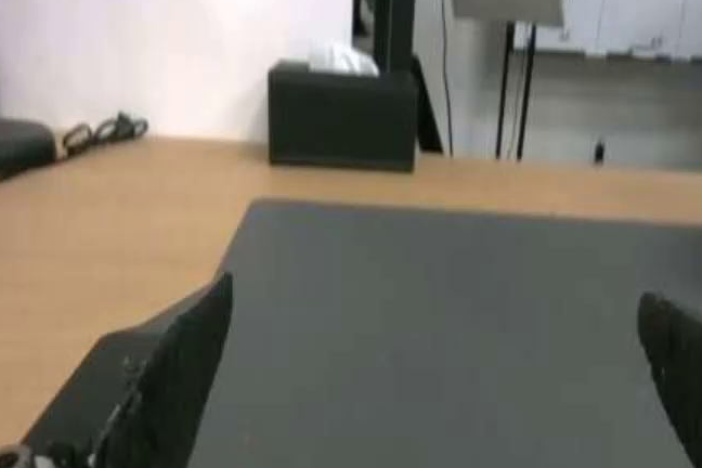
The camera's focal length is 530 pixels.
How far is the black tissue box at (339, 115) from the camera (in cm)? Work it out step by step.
Actual size ≈ 19.9 cm
Edge pixels: (269, 112), (416, 120)
Size in the image = sqrt((416 - 269)^2 + (120 - 112)^2) = 147 px
Distance from the camera = focal length * actual size / size in the image = 530 * 19.9 / 147 = 71.7 cm
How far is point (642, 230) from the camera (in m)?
0.62
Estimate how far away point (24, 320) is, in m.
0.37
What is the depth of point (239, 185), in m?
0.66
